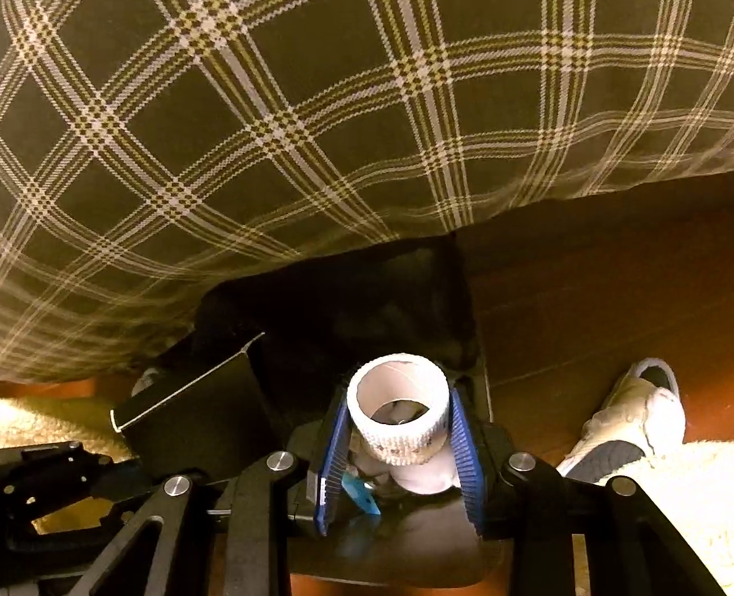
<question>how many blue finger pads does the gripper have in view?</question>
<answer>There are two blue pads.</answer>
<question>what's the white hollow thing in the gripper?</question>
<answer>a short textured roll or ring</answer>
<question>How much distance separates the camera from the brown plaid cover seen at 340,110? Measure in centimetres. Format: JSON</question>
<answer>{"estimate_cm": 8.1}</answer>
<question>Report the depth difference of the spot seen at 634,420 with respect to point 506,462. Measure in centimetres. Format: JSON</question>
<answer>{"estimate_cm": 16.9}</answer>
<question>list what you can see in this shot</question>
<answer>A plaid cloth, a black bin with some trash in it, a white roll in the gripper, a light-coloured shoe and a wood floor.</answer>
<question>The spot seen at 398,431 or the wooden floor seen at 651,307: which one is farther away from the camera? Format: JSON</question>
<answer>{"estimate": "wooden floor"}</answer>
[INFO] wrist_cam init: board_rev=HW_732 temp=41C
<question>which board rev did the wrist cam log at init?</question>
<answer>HW_732</answer>
